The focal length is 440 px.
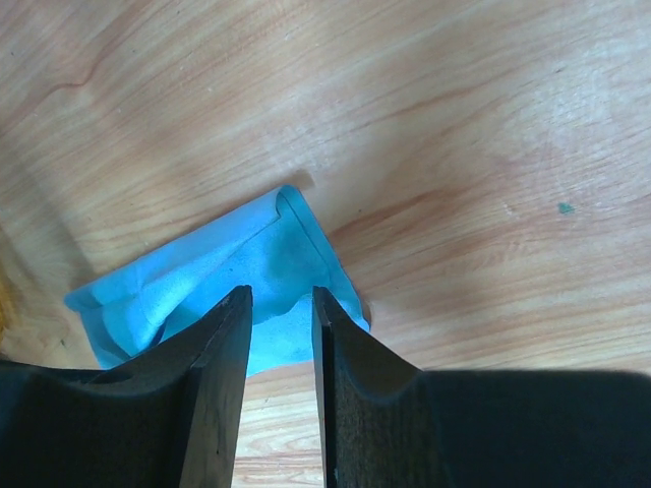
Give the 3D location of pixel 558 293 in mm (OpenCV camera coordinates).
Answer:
(67, 14, 130)

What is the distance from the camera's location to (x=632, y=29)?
9.9cm

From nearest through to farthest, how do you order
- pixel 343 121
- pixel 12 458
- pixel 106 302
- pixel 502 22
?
pixel 12 458 < pixel 502 22 < pixel 343 121 < pixel 106 302

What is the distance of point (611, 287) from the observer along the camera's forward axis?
0.125 metres

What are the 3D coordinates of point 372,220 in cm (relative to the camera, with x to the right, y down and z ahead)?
(1.5, -0.8, 13.8)

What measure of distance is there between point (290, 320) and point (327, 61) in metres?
0.090

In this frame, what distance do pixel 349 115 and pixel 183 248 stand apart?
8.1cm

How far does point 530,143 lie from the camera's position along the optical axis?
11.5 cm

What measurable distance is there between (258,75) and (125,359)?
0.458 feet

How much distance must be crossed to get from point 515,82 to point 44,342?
24.9 cm

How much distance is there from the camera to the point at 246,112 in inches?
5.28

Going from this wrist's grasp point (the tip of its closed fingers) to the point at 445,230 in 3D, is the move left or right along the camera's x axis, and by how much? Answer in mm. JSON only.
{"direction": "right", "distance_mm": 51}

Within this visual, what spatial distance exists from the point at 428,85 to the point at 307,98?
3.4 centimetres

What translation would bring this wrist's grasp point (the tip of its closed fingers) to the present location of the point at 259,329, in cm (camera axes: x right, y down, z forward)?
(-1.0, 1.5, 2.0)

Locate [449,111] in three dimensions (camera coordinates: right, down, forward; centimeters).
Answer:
(3.3, -3.5, 11.7)

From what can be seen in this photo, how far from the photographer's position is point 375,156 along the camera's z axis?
5.05 inches

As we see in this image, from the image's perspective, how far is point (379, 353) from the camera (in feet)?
0.297

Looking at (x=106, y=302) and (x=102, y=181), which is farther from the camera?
(x=106, y=302)

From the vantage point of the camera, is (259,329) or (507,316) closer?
(507,316)

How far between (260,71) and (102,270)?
11.8cm

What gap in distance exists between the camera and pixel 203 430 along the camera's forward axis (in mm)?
78

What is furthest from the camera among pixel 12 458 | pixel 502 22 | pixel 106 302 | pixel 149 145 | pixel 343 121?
pixel 106 302

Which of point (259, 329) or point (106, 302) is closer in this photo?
point (259, 329)

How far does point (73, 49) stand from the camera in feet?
0.467

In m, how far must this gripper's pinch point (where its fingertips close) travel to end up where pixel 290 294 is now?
0.008

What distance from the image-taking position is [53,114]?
15.7 centimetres

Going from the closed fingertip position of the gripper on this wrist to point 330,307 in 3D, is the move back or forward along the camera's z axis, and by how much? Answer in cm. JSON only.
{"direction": "back", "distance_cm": 2.7}
